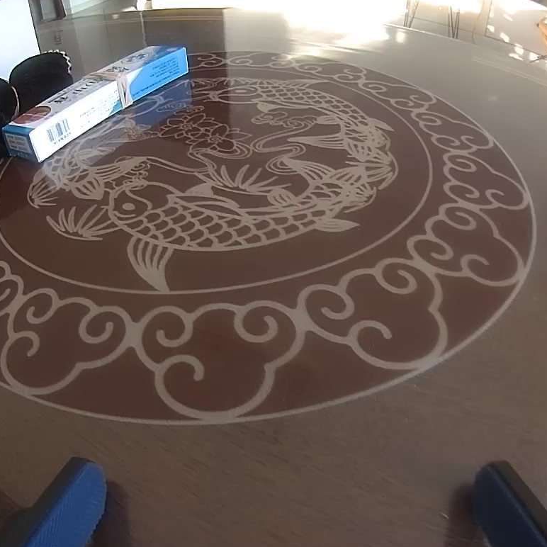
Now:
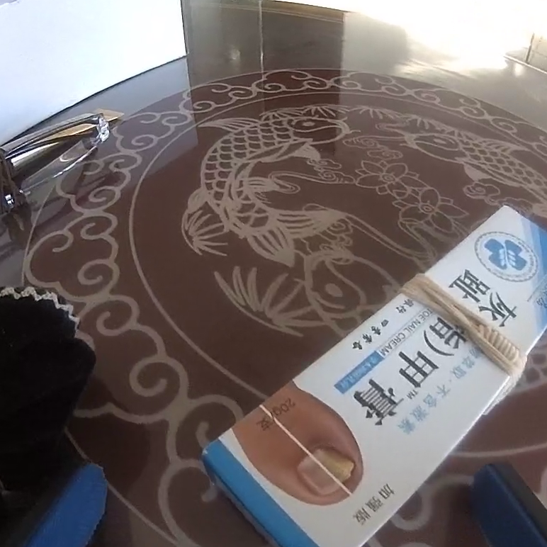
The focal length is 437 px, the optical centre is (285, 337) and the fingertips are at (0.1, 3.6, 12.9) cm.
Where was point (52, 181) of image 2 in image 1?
out of view
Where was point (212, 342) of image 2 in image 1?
[49, 261]
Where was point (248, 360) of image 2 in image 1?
[65, 264]
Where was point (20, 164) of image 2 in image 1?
out of view
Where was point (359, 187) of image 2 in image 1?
[161, 137]
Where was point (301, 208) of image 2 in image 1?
[113, 161]
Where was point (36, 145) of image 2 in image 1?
out of view
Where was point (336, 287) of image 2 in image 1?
[131, 204]
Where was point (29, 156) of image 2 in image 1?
out of view
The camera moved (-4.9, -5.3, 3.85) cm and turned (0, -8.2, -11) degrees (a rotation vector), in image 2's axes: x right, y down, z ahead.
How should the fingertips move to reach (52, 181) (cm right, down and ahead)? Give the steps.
Same point in image 1: out of view, so can't triangulate
Depth by eye ≈ 20.4 cm
Right of the camera ≈ -12.8 cm
Down from the camera ≈ -8.6 cm
From the fingertips = (right, down, depth) − fingertips = (-12.8, -8.6, 20.4) − (0.1, 3.6, 12.9) = (-12.9, -12.2, 7.5) cm
If I closed now, would that point be between the fingertips? no
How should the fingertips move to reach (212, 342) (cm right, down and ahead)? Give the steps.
Same point in image 1: (49, 261)
Lens distortion: too large to triangulate
Depth by eye ≈ 14.1 cm
Right of the camera = (x − centre x) × depth / focal length = (212 − 285) × 14.1 / 437 = -2.4 cm
Down from the camera = (y − centre y) × depth / focal length = (342 − 337) × 14.1 / 437 = 0.2 cm
From the fingertips = (right, down, depth) − fingertips = (-2.4, 0.2, 14.1) − (0.1, 3.6, 12.9) = (-2.5, -3.4, 1.2) cm
If I closed now, would that point be between the fingertips? no
